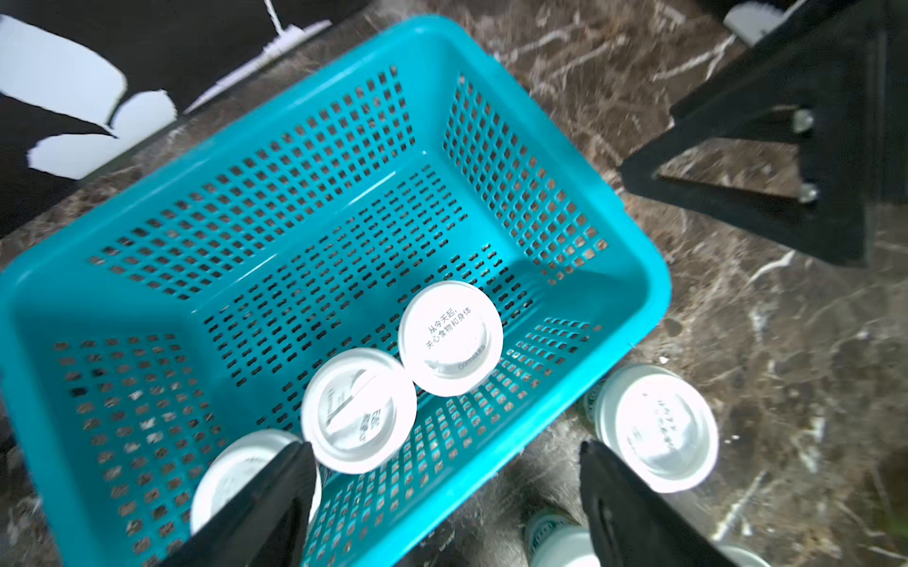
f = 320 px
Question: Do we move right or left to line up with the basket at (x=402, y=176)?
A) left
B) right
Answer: A

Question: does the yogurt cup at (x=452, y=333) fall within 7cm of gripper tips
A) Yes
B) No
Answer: B

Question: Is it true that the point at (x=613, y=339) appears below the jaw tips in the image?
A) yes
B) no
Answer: B

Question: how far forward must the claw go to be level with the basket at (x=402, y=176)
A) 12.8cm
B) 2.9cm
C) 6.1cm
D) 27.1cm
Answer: D

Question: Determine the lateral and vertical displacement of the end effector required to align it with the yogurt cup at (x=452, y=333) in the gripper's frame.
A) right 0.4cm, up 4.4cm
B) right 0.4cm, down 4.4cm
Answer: B

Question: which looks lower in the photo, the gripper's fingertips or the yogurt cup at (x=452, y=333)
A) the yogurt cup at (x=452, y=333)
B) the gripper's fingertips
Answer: B

